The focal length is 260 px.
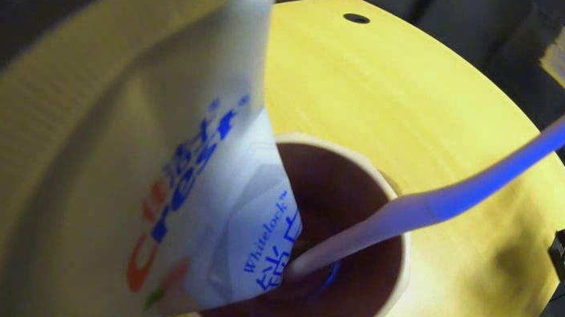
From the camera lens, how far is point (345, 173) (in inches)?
3.83

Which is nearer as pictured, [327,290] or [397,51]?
[327,290]

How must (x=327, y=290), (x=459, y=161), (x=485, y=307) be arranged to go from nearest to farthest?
(x=327, y=290) → (x=485, y=307) → (x=459, y=161)

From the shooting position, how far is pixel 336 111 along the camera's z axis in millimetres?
295

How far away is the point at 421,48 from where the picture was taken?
0.405 meters

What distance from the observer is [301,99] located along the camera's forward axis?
0.987ft

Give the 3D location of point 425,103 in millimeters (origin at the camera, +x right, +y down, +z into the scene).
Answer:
(197, -96, 317)

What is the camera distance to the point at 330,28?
40.2 cm

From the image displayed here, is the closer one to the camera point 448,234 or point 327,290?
point 327,290

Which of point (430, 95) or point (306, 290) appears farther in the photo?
point (430, 95)

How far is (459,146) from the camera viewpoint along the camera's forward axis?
281 mm

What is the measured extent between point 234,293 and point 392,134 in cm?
27.5

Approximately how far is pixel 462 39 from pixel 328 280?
871mm

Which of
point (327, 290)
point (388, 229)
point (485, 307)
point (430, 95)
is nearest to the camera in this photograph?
point (388, 229)

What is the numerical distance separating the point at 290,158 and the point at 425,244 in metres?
0.201

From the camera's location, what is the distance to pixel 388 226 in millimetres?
62

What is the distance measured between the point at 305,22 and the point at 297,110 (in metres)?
0.253

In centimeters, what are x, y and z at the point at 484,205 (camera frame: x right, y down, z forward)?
(24.4, 5.2, 23.6)

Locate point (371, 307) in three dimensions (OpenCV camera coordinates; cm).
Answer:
(3.2, 5.7, 7.1)

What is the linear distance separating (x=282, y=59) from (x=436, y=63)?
0.284 m

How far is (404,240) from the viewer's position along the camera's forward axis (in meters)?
0.077

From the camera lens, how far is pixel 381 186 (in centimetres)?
8.6

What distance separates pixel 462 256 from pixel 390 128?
0.184 meters
